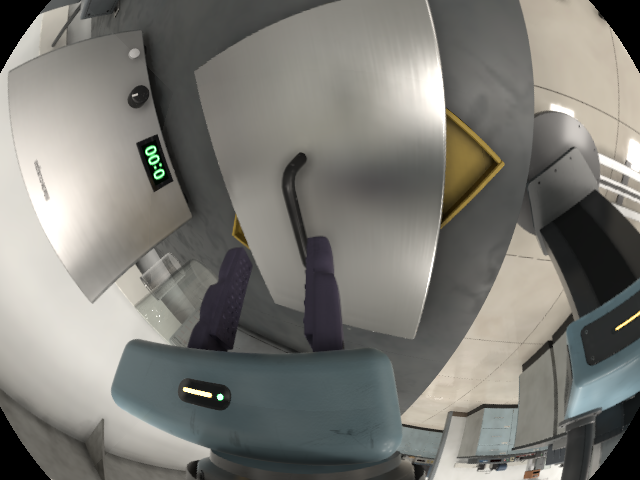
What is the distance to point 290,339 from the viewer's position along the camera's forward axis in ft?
1.19

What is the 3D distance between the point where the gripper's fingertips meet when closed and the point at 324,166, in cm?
5.0

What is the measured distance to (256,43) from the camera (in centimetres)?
9.0

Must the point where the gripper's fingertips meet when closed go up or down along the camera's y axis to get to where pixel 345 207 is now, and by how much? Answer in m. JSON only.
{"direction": "up", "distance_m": 0.025}

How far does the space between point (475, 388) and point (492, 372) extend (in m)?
0.50

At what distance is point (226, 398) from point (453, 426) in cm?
400.0

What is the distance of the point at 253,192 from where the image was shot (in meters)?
0.16

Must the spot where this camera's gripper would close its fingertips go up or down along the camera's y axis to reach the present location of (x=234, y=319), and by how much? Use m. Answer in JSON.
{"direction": "down", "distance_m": 0.033}

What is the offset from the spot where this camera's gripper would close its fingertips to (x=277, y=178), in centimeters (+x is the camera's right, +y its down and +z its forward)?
(-2.3, -4.7, 2.6)

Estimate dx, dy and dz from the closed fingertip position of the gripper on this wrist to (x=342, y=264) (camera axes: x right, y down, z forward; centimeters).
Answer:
(2.3, 1.4, 4.7)

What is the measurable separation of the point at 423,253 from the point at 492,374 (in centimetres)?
240.3

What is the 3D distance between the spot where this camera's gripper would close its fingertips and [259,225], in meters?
0.08

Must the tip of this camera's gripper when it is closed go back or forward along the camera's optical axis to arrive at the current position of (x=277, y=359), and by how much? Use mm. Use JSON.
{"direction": "back", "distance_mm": 66}

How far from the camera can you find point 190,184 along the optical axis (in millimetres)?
229

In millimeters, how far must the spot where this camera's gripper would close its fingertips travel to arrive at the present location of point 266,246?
88

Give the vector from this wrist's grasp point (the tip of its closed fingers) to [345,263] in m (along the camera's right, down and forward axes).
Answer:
(0.026, 0.013, 0.045)

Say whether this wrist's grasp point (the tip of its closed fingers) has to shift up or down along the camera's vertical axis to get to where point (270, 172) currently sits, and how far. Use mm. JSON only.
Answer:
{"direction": "up", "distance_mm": 52}

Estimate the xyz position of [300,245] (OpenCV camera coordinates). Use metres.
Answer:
(-0.012, 0.004, 0.138)

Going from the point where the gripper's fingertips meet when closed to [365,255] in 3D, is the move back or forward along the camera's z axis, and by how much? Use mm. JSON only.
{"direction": "forward", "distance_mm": 32}

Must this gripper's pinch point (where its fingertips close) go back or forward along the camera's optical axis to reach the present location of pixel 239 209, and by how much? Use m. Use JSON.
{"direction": "forward", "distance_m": 0.064}
